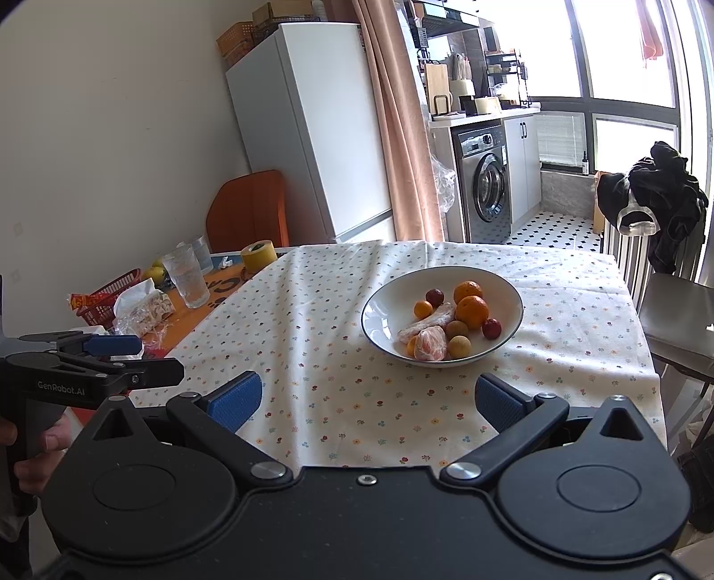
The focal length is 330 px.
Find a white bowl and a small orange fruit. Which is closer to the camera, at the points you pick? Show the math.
White bowl: at (388, 312), depth ≈ 46.7 cm
Small orange fruit: at (472, 311), depth ≈ 40.0 cm
Depths: 40.0 < 46.7
Closer to the camera: small orange fruit
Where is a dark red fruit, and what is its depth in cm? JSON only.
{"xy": [435, 296], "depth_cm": 46.5}
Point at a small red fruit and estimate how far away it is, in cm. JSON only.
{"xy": [491, 329], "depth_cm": 38.3}
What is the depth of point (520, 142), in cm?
210.7
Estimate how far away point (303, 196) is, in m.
1.269
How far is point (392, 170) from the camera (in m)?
1.353
